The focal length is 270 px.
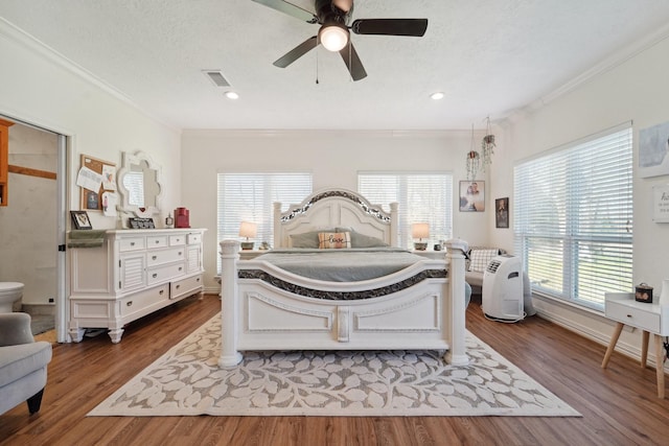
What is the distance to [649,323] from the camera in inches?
77.0

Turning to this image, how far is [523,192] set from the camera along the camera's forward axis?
3.96 metres

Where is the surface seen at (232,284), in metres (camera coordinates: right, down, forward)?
(-0.85, 0.51, 2.28)

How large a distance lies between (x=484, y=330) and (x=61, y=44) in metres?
5.03

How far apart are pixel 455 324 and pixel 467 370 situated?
0.36 metres

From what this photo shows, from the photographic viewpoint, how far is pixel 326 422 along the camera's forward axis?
1670 millimetres

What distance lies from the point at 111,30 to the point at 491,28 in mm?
3085

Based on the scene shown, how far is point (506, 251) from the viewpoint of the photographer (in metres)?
4.24

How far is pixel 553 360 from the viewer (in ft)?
7.95

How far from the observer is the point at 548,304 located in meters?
3.46

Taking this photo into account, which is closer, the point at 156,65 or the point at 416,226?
the point at 156,65

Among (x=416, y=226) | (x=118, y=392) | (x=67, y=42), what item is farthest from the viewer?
(x=416, y=226)

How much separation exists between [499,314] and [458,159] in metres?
2.56

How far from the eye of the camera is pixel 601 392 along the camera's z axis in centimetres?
196

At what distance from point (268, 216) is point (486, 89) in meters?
3.56

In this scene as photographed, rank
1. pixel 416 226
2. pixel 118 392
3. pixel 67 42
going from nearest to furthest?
pixel 118 392 → pixel 67 42 → pixel 416 226

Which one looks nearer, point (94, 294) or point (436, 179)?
point (94, 294)

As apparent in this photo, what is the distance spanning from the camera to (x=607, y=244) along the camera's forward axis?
9.05ft

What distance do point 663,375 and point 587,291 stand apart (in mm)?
1171

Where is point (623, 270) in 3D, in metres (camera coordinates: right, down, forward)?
(2.74, 0.45, 2.60)

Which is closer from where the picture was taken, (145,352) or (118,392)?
(118,392)

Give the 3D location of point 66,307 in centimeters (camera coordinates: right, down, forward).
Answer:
(-272, 86, 278)

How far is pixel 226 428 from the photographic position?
162cm
